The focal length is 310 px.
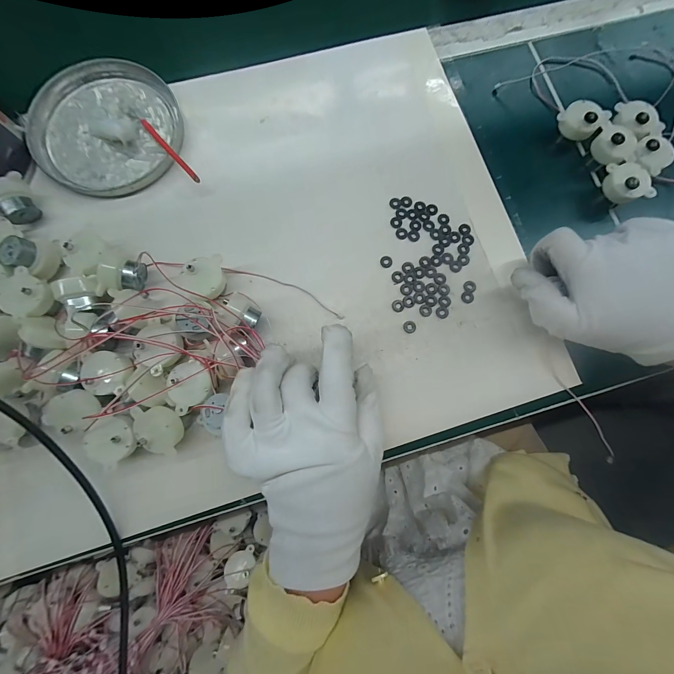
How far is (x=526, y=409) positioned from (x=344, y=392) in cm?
16.1

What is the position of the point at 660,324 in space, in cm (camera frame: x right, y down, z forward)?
(22.0, -0.9, 21.0)

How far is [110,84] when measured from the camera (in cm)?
29.3

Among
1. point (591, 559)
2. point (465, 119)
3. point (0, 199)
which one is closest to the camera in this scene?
point (591, 559)

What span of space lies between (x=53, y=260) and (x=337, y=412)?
0.871 ft

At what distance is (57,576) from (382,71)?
0.609 meters

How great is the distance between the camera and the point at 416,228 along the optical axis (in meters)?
0.278

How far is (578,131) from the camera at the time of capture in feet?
0.900

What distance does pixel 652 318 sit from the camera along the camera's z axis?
8.33 inches

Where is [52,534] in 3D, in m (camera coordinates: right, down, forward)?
(-0.245, 0.170, 0.266)

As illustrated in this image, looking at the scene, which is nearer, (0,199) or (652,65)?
(0,199)

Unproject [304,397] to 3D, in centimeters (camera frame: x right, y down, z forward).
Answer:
(-2.2, 4.1, 20.7)

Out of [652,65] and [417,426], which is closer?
[417,426]

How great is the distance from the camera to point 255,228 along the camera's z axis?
0.272m

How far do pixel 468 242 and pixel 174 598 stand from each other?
0.442 meters

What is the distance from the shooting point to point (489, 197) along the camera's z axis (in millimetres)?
286

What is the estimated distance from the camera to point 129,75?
11.52 inches

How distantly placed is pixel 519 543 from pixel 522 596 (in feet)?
0.110

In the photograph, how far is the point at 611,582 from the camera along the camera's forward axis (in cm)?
16.2

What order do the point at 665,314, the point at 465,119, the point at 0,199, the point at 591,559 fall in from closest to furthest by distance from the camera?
the point at 591,559 < the point at 665,314 < the point at 0,199 < the point at 465,119

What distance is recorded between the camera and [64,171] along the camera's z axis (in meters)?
0.275

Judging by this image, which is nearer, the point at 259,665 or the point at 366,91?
the point at 259,665

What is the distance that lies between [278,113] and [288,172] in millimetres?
66
